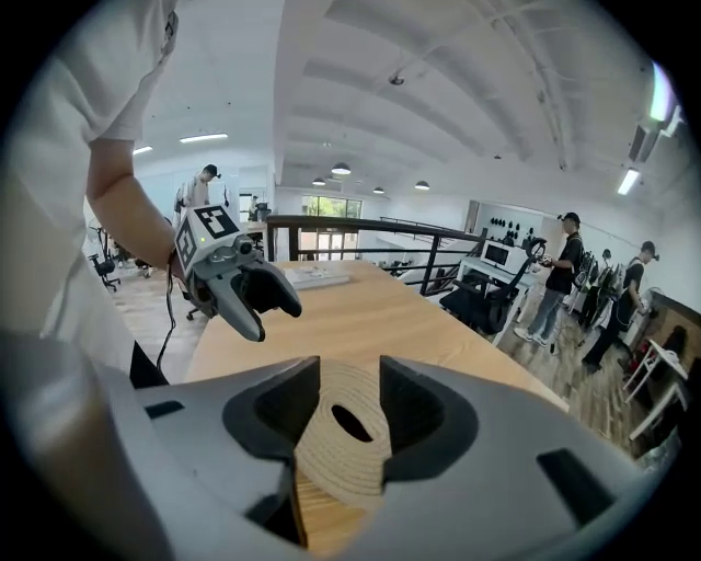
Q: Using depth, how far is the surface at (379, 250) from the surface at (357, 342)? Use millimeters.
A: 1086
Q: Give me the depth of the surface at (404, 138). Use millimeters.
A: 3773
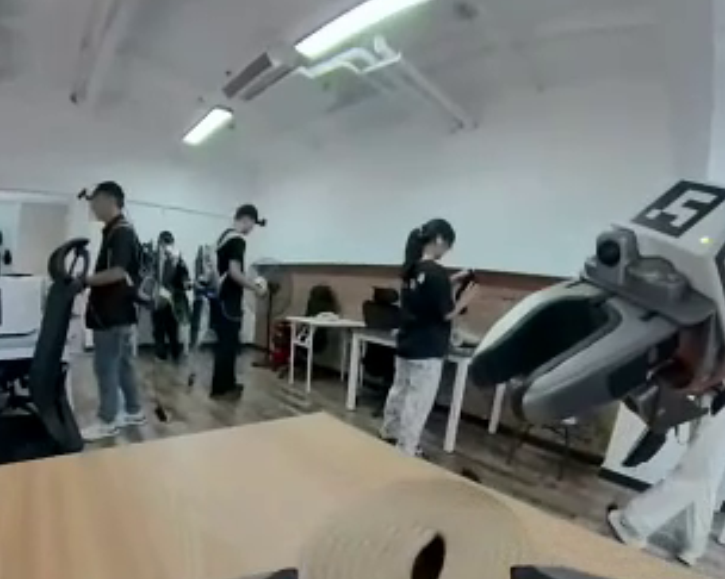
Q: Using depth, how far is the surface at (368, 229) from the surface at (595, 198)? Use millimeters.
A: 2357
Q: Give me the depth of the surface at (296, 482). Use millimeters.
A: 444
